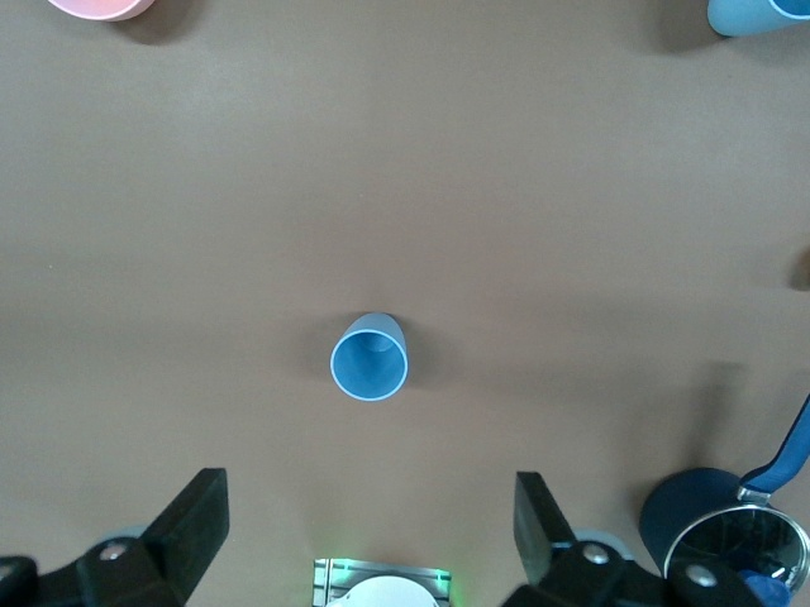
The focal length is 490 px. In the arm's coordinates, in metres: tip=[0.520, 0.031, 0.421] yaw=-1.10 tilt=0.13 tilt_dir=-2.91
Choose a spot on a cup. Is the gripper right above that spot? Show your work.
Cup: pixel (370, 357)
Where the gripper would land: (406, 267)
Offset right in the image: about -0.044 m
Offset up in the image: about -0.102 m
Image right, in the arm's axes = (cos(yaw), sin(yaw)) = (cos(-1.10), sin(-1.10)) = (0.454, -0.891)
Image up, in the arm's axes = (-sin(yaw), cos(yaw)) = (0.891, 0.454)
Move = offset right * image right + offset up * image up = -0.044 * (0.454, -0.891) + (-0.102) * (0.891, 0.454) = (-0.111, -0.007) m
New position = tip + move = (0.520, 0.031) + (-0.111, -0.007) = (0.409, 0.024) m
Length of the move = sqrt((-0.111)^2 + (-0.007)^2) = 0.111 m
Lined up (within 0.02 m)? 0.111 >= 0.02, so no
